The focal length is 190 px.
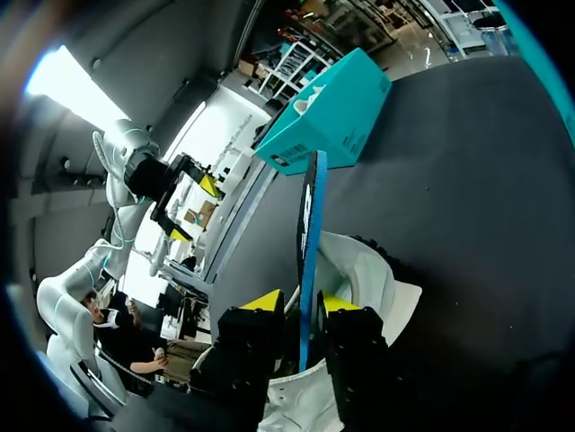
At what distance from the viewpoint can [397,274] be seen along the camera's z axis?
0.182m

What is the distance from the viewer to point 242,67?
10.841ft

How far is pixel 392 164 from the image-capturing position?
0.863ft

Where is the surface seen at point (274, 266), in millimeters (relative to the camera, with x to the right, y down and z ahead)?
(-61, 101, 409)

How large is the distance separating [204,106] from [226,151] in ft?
5.498

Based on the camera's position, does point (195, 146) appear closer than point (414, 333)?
No

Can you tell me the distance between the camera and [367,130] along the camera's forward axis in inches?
13.45

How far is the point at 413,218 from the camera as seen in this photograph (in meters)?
0.196

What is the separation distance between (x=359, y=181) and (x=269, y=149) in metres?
0.293

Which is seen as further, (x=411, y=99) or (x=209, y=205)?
(x=209, y=205)

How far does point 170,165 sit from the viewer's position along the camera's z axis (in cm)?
26.5

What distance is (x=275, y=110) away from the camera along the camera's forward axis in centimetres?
395.7

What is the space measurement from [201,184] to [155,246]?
1.739 metres

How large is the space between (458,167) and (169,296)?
8.305ft

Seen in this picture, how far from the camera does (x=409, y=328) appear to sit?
0.140 m

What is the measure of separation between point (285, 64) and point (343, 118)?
3.643m

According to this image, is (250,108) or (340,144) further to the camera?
(250,108)

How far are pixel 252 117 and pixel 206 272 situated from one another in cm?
427.2

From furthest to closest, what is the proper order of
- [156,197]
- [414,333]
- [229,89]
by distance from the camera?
[229,89] → [156,197] → [414,333]

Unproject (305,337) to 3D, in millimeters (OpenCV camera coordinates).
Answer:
(2, 66, 94)

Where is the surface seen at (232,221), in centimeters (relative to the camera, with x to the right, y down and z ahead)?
(-44.3, 0.2, 114.6)

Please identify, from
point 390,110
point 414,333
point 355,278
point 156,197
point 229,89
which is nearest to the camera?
point 355,278

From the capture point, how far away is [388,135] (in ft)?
0.978
